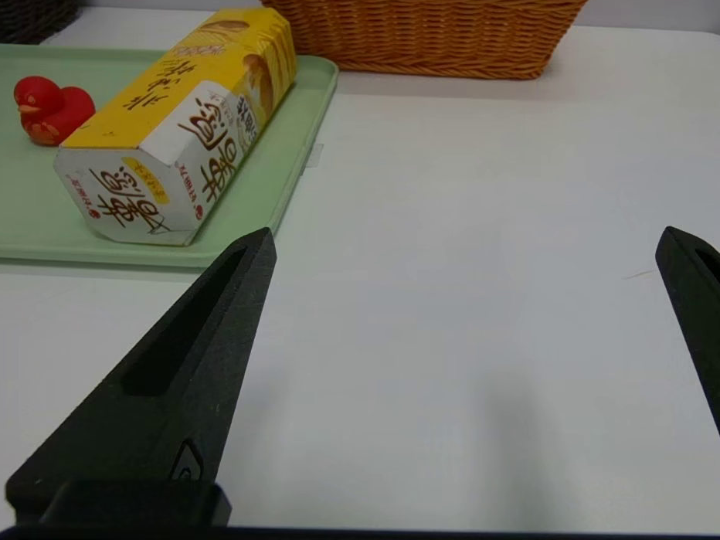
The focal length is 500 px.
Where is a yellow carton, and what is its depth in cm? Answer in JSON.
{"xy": [147, 162], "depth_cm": 23.3}
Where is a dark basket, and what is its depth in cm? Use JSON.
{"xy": [13, 13], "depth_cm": 46.3}
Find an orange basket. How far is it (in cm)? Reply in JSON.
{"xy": [480, 31], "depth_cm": 40.9}
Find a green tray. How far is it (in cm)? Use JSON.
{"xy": [0, 210], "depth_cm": 29.2}
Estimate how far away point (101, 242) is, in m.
0.274
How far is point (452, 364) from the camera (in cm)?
22.4
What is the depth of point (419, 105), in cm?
41.0
